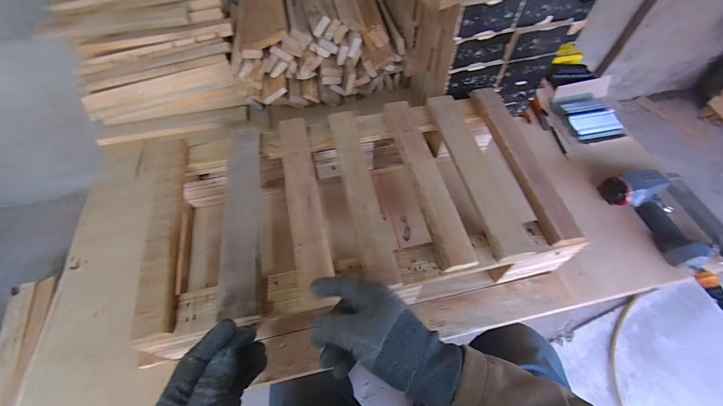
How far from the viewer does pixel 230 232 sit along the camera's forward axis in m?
0.45

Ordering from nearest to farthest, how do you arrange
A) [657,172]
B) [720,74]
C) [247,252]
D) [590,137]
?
[247,252], [657,172], [590,137], [720,74]

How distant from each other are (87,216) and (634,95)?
85.75 inches

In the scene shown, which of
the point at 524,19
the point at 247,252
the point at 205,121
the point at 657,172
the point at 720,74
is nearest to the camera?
the point at 247,252

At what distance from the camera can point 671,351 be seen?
0.97 metres

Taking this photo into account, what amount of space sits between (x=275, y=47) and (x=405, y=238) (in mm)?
504

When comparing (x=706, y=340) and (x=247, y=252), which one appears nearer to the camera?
(x=247, y=252)

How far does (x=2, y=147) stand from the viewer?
121.7 centimetres

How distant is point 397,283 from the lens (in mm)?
412

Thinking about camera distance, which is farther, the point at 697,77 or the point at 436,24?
the point at 697,77

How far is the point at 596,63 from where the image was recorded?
4.233 feet

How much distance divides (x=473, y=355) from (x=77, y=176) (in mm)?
1761

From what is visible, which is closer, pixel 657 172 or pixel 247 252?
pixel 247 252

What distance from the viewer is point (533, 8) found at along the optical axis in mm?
533

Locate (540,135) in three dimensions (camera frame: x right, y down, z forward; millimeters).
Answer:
(430, -163, 733)

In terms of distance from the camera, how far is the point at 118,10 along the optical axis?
739 mm

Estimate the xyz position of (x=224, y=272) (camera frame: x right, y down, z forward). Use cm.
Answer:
(-18.5, 9.4, 41.4)

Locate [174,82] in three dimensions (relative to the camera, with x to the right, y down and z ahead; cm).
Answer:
(-44.9, -28.8, 73.4)

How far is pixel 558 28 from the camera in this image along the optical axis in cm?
57.4

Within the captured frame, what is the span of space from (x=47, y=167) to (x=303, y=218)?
153.0 centimetres

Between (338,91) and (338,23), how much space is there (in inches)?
6.12

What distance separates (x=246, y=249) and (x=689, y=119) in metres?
2.04

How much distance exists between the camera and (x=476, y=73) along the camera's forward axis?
612 mm
